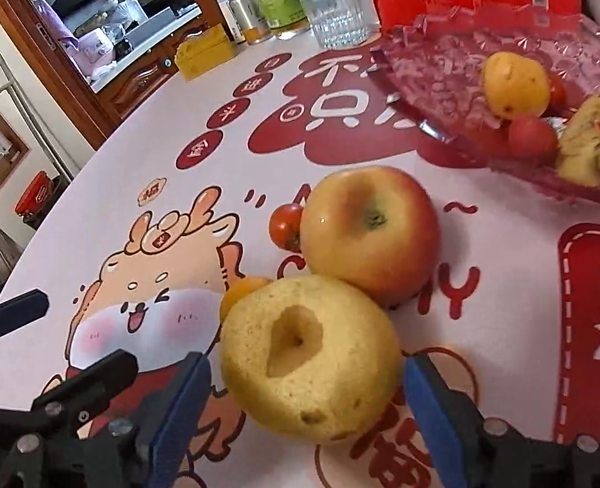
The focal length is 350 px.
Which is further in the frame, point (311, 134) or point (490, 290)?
point (311, 134)

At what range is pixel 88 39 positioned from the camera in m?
1.063

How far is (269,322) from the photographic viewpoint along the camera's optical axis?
12.1 centimetres

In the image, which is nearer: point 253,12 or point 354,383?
point 354,383

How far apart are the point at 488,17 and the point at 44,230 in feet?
2.043

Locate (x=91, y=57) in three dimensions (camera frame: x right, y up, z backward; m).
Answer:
(-0.869, 0.796, -1.094)

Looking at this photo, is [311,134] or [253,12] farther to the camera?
[253,12]

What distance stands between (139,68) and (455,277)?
158.3cm

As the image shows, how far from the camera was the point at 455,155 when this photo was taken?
0.726 feet

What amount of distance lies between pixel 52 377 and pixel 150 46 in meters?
1.552

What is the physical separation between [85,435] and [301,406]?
18.9 cm

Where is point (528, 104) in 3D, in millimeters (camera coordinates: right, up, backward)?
(158, 101, -187)

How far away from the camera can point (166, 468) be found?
6.6 cm

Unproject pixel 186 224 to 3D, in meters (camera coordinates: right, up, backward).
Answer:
(-0.094, 0.017, -0.275)

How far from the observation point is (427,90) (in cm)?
21.1

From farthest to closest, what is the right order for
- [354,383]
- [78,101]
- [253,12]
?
[78,101] > [253,12] > [354,383]

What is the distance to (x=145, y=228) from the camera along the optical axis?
29.7cm

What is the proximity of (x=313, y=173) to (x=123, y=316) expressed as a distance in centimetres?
18.3

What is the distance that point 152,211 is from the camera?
30.9 centimetres

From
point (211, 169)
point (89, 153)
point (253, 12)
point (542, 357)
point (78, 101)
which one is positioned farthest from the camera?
point (89, 153)

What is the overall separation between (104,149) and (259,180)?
1.327 ft

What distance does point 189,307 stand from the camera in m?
0.219

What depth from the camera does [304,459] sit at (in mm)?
137
